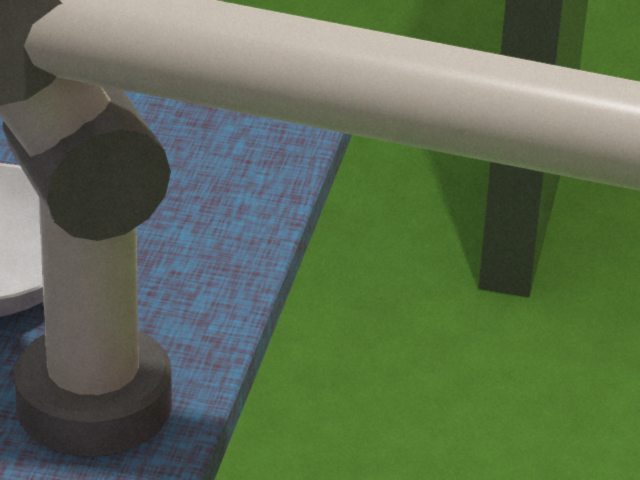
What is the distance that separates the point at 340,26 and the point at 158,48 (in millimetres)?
96

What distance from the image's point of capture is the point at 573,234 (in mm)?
3169

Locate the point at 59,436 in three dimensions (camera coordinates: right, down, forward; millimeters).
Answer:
(-156, 118, 1348)

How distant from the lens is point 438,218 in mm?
3189

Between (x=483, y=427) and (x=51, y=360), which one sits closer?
(x=51, y=360)

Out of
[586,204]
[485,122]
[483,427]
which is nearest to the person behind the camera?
[485,122]

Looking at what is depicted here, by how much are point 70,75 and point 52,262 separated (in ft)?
0.501

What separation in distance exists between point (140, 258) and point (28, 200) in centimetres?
8.7

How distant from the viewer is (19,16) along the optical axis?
116.4 centimetres

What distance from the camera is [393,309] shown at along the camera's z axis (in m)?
3.016

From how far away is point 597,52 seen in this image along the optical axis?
11.718 ft

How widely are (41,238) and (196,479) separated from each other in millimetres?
173

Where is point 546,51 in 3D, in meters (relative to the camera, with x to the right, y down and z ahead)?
(0.284, -0.236, 2.817)

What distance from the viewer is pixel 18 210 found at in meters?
1.530

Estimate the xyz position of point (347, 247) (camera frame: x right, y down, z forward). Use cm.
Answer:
(3.8, 1.0, 312.6)

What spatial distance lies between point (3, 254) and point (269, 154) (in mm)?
224

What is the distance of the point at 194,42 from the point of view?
3.826 feet

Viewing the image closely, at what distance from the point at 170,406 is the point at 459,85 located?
0.333 m

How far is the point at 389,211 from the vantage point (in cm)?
319.9

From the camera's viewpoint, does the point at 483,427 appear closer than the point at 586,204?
Yes

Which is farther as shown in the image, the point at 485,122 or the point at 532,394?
the point at 532,394

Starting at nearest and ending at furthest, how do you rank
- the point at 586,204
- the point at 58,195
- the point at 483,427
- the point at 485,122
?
the point at 485,122 < the point at 58,195 < the point at 483,427 < the point at 586,204

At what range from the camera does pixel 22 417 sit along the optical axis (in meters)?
1.366
